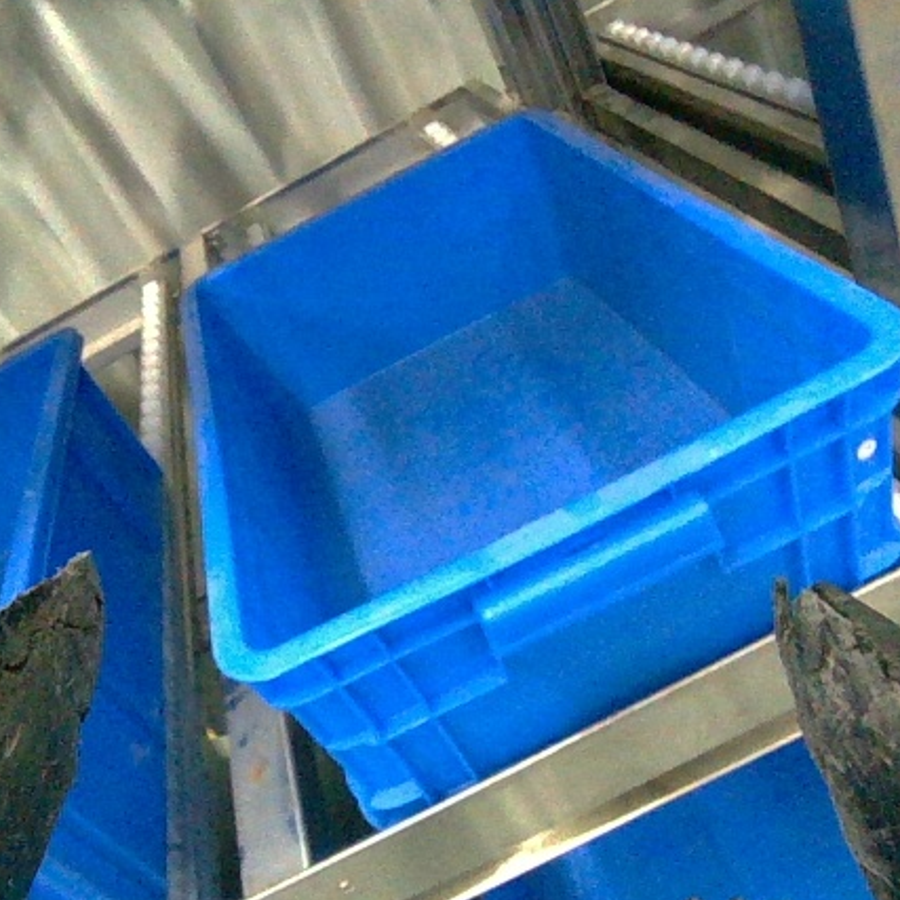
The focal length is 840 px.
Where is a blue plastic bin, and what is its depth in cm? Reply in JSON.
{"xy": [532, 416], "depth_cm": 65.9}
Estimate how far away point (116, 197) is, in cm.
120.7
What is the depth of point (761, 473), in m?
0.360
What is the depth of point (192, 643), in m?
0.634
